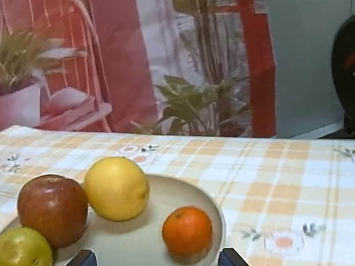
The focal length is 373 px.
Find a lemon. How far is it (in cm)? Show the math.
Position in the image: (116, 188)
Edges: (106, 157), (128, 220)
Span in pixels = √((128 − 106)² + (220 − 157)²) = 67 px
Actual span ≈ 5.8 cm
Depth = focal length × actual span ÷ span in pixels = 373 × 5.8 ÷ 67 = 32.3 cm
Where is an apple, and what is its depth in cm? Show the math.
Position in the image: (53, 203)
Edges: (24, 185), (85, 230)
Span in pixels = √((85 − 24)² + (230 − 185)²) = 76 px
Actual span ≈ 6.4 cm
Depth = focal length × actual span ÷ span in pixels = 373 × 6.4 ÷ 76 = 31.4 cm
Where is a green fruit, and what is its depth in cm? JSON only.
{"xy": [21, 252], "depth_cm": 25.9}
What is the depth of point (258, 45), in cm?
95.8
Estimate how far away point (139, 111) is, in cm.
87.6
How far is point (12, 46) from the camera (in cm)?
67.8
